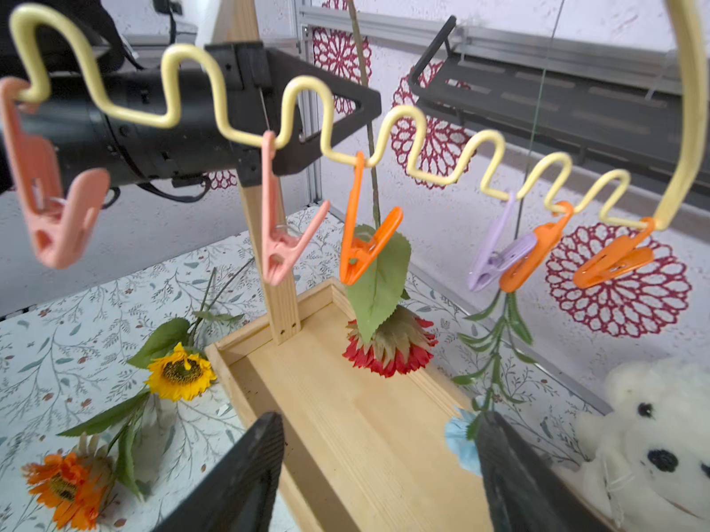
In this photo, of the red bloom @ (390, 349) and the sunflower @ (181, 373), the one closer to the camera is the red bloom.
Of point (106, 19) and point (601, 119), the one in front from the camera's view is point (106, 19).
Of point (112, 270) and point (416, 458), the one nearer the lens is point (416, 458).
The camera sees point (678, 496) at a depth of 236mm.
Relative to the camera, point (431, 412) sits at a depth of 436mm.
The range from the camera to point (676, 318) is 360mm.
